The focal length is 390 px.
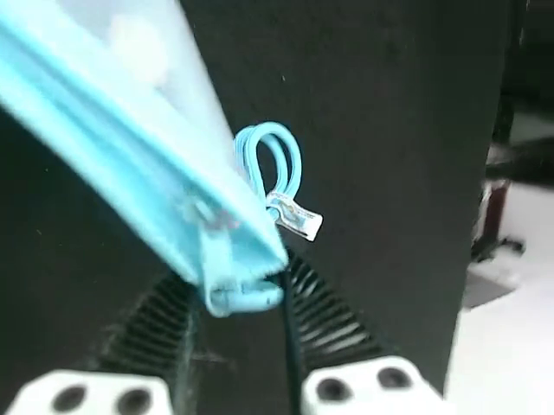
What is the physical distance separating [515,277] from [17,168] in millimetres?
1542

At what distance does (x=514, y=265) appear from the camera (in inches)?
56.41

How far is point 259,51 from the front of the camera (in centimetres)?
29.5

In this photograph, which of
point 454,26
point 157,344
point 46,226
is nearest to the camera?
point 157,344

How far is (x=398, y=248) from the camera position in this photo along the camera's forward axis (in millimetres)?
424

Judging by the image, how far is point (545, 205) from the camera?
1.484 metres

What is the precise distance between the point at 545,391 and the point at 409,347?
2.244ft

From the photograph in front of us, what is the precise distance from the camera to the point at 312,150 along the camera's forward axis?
339mm

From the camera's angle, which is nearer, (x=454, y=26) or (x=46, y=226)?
(x=46, y=226)

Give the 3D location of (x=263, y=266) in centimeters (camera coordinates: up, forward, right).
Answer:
(-1.9, 11.6, -0.3)

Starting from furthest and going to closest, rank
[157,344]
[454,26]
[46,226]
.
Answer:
[454,26]
[46,226]
[157,344]

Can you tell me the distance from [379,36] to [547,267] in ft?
4.555

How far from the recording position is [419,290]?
1.506 feet

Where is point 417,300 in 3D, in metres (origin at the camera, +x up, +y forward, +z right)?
(-0.114, 0.461, 0.170)

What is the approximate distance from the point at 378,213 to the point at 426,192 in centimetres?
7.1

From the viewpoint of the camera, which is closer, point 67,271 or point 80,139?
point 80,139

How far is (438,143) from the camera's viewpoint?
1.379 ft

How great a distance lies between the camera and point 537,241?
1.467 meters

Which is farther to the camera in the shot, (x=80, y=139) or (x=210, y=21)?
(x=210, y=21)

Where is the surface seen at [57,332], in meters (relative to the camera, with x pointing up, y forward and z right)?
(-0.087, 0.265, -0.145)

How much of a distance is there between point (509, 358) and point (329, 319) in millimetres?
1169

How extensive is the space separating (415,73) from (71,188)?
12.59 inches

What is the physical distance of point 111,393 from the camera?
0.074 meters
